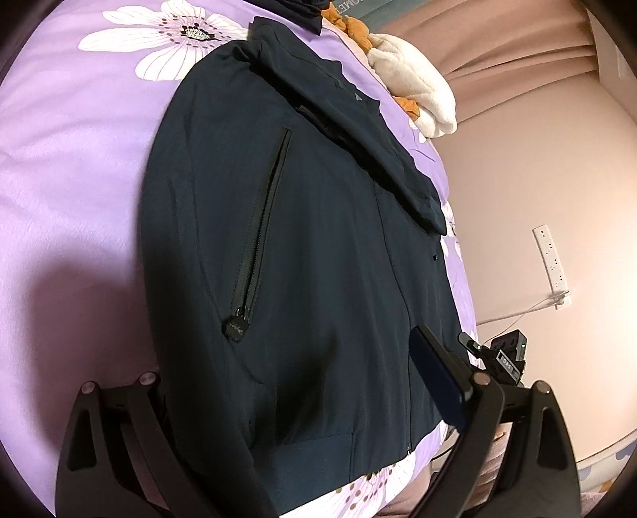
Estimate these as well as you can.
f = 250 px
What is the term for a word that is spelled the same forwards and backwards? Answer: A palindrome
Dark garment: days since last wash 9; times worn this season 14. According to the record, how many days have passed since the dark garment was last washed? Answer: 9 days
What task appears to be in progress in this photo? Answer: The gripper appears to be handling or folding a garment laid on a bed.
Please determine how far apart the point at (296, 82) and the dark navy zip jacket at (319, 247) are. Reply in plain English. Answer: The point at (296, 82) and the dark navy zip jacket at (319, 247) are 195 mm apart.
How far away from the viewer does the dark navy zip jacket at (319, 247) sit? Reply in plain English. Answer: The camera is separated from the dark navy zip jacket at (319, 247) by 173 mm.
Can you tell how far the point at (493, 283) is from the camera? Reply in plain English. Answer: The point at (493, 283) has a depth from the camera of 981 mm.
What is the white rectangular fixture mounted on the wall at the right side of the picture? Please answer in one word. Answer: Outlet
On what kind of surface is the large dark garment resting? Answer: The dark garment is resting on purple fabric with a floral pattern.
